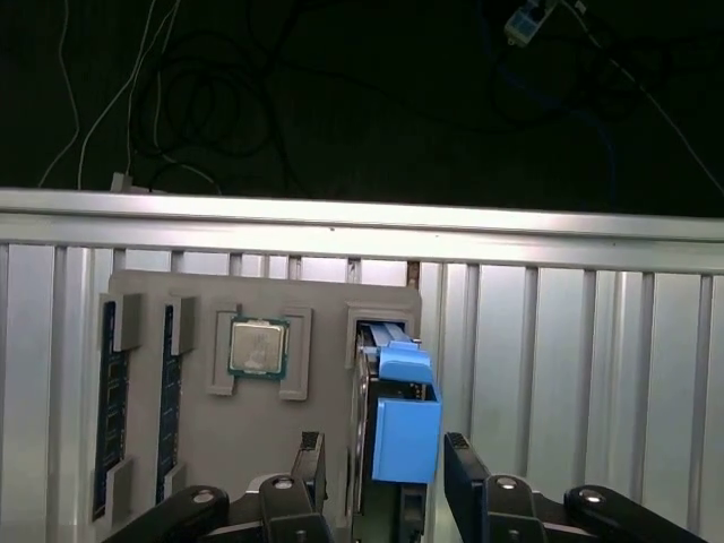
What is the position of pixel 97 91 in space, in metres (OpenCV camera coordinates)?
(-0.686, -0.484, 1.149)

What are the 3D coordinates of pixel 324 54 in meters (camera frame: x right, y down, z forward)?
(-0.097, -0.568, 1.134)

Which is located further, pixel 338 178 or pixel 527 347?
pixel 338 178

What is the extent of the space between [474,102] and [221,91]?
2.130 feet

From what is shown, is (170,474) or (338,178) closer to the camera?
(170,474)

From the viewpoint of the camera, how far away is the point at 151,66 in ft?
3.759

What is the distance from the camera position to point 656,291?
30.2cm

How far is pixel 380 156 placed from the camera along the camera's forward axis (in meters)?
1.138

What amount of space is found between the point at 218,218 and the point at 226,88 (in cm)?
98.0

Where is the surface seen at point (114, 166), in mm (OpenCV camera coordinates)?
(-639, -286, 1147)

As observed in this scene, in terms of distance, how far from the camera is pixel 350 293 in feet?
0.971

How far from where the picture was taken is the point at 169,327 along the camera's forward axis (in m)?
0.271

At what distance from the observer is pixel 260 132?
1140 millimetres

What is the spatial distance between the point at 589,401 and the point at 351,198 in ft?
2.961

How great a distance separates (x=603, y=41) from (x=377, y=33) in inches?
22.78

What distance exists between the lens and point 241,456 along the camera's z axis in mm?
296

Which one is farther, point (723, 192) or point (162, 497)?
point (723, 192)

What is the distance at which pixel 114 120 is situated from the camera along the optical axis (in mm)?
1148

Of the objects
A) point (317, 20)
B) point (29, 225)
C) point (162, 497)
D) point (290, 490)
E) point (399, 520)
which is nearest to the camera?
point (290, 490)

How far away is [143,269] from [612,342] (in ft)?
1.058

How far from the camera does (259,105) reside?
1.139m

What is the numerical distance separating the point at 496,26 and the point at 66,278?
1179 millimetres

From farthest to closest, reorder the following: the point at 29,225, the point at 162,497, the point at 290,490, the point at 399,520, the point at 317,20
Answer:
the point at 317,20, the point at 29,225, the point at 162,497, the point at 399,520, the point at 290,490
